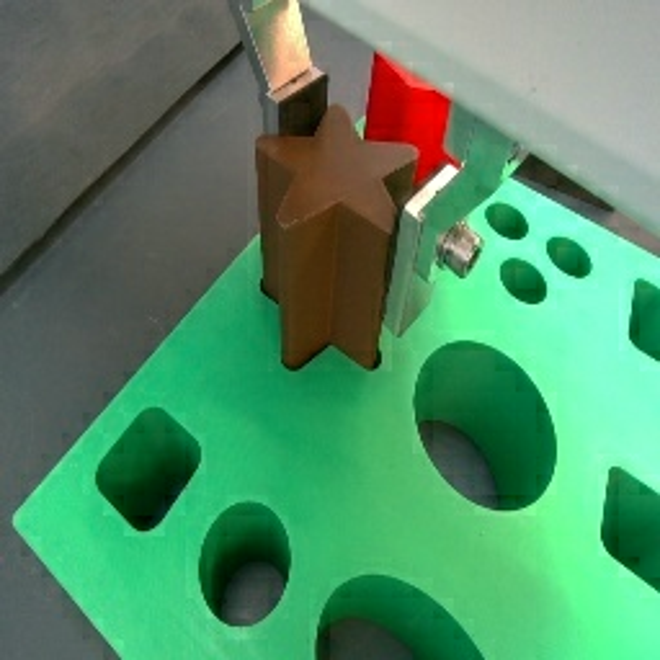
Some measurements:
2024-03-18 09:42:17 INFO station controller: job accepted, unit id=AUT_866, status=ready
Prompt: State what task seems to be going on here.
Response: A gripper seems to be putting a shaped block into its matching hole or taking it out.

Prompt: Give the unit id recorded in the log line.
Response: The unit id is AUT_866.

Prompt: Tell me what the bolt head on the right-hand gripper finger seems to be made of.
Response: Shiny metal, probably steel

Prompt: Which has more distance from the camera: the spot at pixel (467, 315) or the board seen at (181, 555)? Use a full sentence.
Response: For the board seen at (181, 555) versus the spot at pixel (467, 315), the deeper object is the spot at pixel (467, 315).

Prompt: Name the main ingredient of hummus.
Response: Chickpeas

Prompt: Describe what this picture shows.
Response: A robot gripper holds a brown star-shaped block at a green board with holes of various shapes, with a red object partly visible behind it.

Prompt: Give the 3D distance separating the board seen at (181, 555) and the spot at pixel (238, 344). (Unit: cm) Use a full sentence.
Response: The estimated distance from the spot at pixel (238, 344) to the board seen at (181, 555) is 5.8 cm.

